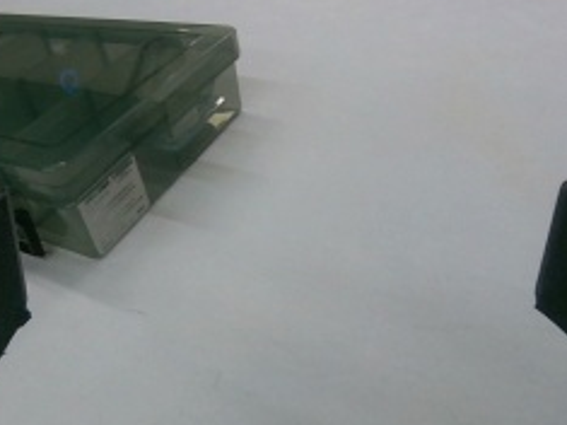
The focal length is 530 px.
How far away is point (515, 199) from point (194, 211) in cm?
13.3

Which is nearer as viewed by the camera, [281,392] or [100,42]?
[281,392]

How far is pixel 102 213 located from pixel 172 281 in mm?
40

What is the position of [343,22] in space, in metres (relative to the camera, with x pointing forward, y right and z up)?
(0.371, 0.041, 0.133)

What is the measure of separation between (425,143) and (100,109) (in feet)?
0.490

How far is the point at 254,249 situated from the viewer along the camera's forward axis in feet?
0.690

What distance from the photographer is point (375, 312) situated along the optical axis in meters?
0.180

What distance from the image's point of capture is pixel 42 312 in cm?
19.5

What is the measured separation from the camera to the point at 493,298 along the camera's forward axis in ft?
0.590

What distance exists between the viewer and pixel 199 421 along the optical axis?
15.6 centimetres

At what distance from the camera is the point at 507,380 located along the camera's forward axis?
0.513 ft

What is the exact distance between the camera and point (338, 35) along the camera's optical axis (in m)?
0.356

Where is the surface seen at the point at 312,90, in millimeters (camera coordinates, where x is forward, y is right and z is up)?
(304, 16, 70)

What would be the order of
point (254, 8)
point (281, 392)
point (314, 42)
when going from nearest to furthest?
1. point (281, 392)
2. point (314, 42)
3. point (254, 8)

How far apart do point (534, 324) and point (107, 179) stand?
0.526ft

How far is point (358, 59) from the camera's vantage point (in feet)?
1.071

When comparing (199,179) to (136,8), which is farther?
(136,8)

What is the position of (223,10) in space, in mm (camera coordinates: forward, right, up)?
(416, -49, 161)

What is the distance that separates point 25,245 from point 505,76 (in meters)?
0.254

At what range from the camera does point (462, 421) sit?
0.149 meters

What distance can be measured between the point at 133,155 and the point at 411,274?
12.0 cm

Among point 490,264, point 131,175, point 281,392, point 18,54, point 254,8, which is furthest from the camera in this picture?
point 254,8

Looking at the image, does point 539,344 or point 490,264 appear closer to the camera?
point 539,344
